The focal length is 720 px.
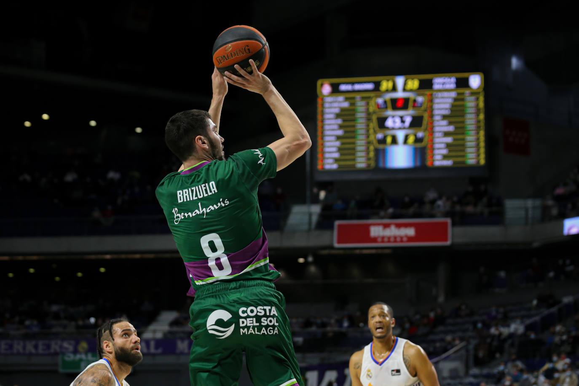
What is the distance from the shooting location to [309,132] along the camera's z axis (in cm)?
2522

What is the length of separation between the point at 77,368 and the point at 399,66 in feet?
49.1

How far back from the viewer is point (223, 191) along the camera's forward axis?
3.25 meters

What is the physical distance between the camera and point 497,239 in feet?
73.9

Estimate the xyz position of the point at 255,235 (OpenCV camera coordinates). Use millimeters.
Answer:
(-155, 198, 3328)

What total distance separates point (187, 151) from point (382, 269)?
2390 centimetres

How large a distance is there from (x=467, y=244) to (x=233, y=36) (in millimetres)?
20014

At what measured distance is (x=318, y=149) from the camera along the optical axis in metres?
20.7

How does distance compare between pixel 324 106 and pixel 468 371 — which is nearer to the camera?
pixel 468 371

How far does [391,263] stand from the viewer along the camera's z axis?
26766 mm

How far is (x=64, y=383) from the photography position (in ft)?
62.8

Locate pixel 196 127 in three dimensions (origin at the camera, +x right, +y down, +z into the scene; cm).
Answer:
(-44, -31, 336)

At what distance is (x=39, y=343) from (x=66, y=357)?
1087 millimetres

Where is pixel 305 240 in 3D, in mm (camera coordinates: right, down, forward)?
(532, 1555, 23531)

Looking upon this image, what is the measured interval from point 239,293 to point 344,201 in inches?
829

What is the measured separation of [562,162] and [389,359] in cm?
2223

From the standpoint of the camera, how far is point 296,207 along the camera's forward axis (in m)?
23.8

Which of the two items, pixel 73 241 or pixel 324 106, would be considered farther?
pixel 73 241

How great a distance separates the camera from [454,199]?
2319 centimetres

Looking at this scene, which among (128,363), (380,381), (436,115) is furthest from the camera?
(436,115)

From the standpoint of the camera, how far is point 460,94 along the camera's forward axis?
20.3 metres

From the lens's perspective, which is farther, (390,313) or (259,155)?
(390,313)

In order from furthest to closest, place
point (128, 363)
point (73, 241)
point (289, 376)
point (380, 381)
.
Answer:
1. point (73, 241)
2. point (380, 381)
3. point (128, 363)
4. point (289, 376)
